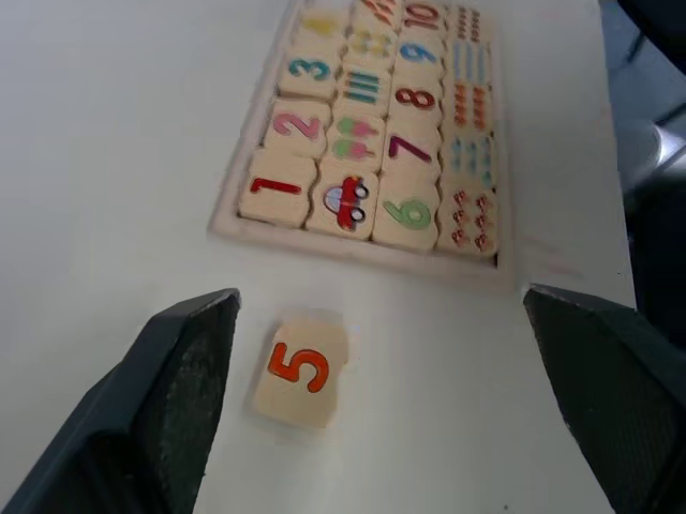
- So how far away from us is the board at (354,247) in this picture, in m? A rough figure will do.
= 0.18
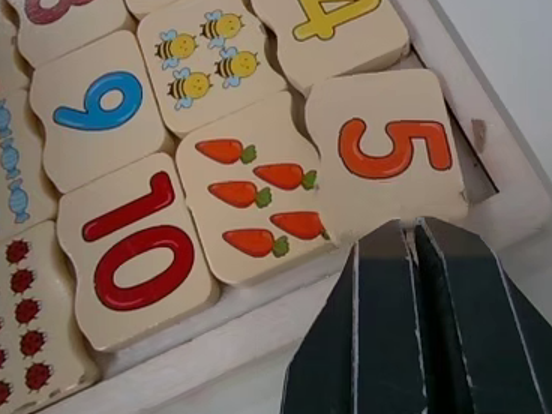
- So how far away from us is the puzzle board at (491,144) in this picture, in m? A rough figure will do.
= 0.11
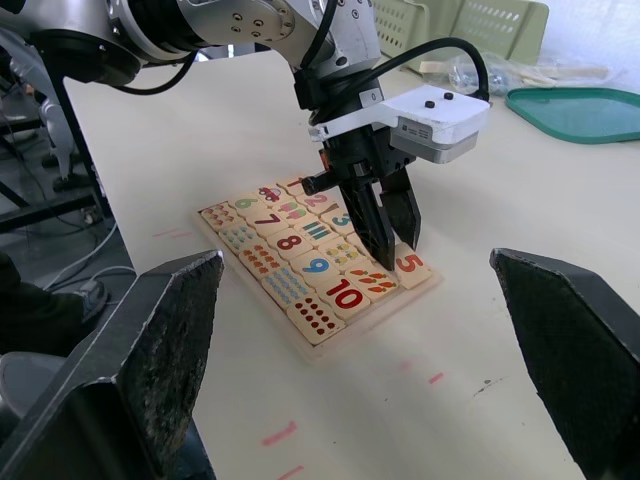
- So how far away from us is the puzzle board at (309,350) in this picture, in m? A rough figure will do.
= 0.25
